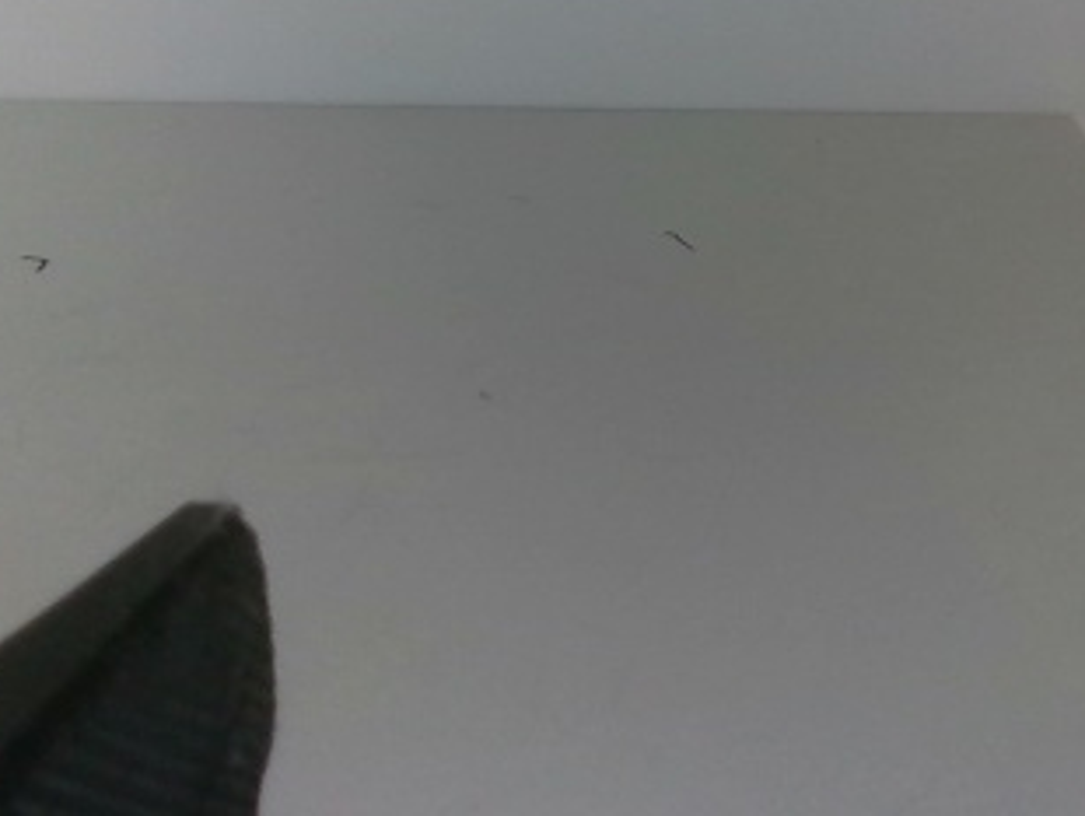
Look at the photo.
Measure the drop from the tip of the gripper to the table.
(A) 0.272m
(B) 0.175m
(B)
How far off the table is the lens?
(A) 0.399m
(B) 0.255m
(B)
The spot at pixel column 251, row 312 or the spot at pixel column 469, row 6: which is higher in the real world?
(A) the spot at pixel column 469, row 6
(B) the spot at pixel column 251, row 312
(A)
